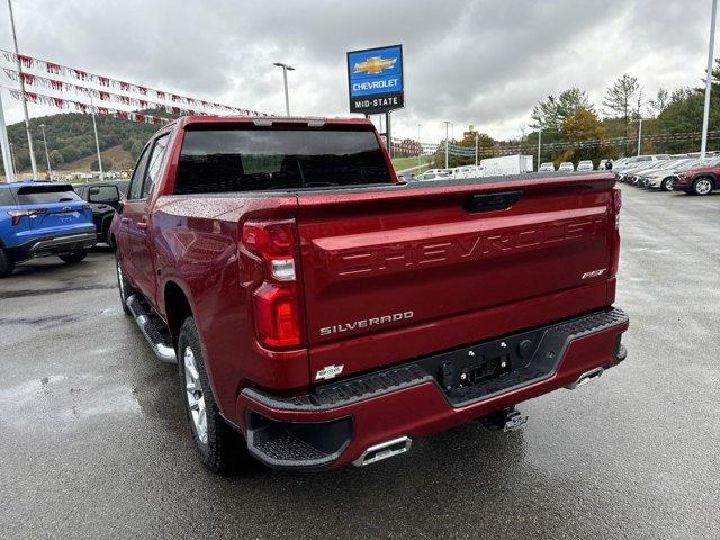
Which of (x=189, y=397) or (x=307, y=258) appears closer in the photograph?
(x=307, y=258)

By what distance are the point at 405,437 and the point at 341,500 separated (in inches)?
31.0

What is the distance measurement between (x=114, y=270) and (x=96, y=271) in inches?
13.4

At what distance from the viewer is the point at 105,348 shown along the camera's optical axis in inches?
217

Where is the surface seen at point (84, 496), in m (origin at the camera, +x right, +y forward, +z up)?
(-1.52, 2.86, -1.25)

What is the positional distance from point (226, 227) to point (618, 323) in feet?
7.13

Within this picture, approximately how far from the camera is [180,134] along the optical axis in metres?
3.68

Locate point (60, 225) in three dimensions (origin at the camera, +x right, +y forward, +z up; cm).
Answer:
(-579, 996, 86)

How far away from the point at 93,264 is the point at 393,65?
13.5 m

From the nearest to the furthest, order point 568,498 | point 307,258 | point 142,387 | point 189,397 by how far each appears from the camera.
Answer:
point 307,258 < point 568,498 < point 189,397 < point 142,387

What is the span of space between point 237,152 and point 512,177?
2090mm

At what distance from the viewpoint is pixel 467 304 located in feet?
8.11

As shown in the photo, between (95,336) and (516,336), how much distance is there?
506 centimetres

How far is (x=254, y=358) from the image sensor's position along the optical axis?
7.02ft

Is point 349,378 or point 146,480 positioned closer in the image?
point 349,378

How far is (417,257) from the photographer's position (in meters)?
2.23

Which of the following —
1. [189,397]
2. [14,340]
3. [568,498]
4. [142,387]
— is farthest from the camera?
[14,340]

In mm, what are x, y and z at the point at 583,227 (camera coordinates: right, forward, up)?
(1210, 2797, 229)

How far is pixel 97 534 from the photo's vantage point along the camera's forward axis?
254 cm

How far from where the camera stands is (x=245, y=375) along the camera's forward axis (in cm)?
225

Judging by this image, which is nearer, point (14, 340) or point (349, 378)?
point (349, 378)

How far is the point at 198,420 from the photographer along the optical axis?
312cm

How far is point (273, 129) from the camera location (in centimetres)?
394
